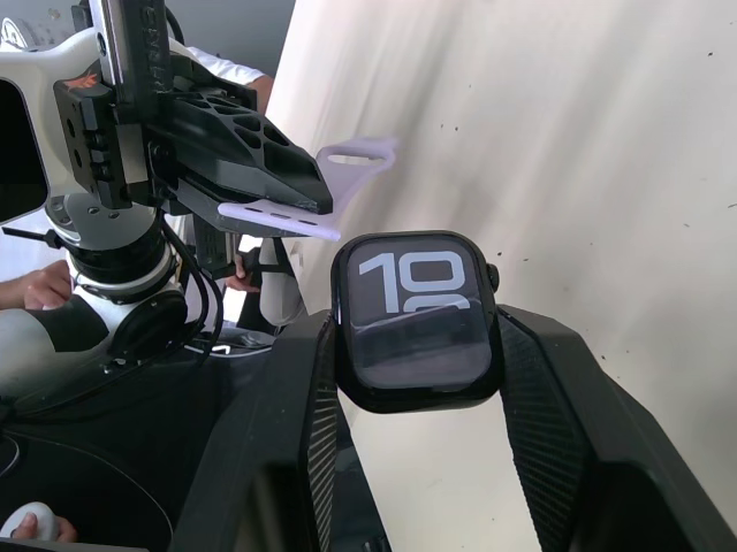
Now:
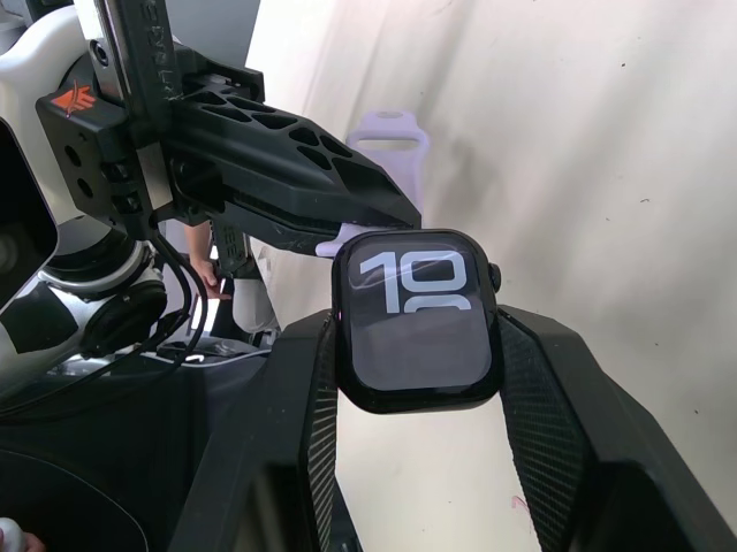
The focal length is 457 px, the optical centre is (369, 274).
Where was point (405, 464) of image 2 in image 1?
[435, 454]
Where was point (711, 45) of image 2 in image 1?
out of view
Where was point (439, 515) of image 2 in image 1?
[468, 505]
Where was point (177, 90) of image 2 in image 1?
moved
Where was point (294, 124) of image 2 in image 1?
moved
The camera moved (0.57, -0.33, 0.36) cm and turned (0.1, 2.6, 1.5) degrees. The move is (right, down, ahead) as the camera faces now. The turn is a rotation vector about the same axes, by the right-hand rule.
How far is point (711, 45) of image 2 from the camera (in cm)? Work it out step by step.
In image 1: out of view, so can't triangulate
Depth by eye ≈ 10.7 cm
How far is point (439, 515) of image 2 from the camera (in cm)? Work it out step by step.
In image 1: (468, 505)
Lens distortion: small
Without the rotation = (468, 505) rotated by (-0.1, -2.6, -1.5) degrees = (453, 502)
Disparity in x = 453 − 439 = 14 px
Pixels from centre = 453 − 369 = 84 px
Depth = (focal length × move right − pixels from centre × move ahead) ÷ disparity = (457 × 0.57 − 84 × 0.36) ÷ 14 = (260.49 − 30.24) ÷ 14 = 230.25 ÷ 14 = 16.4 cm
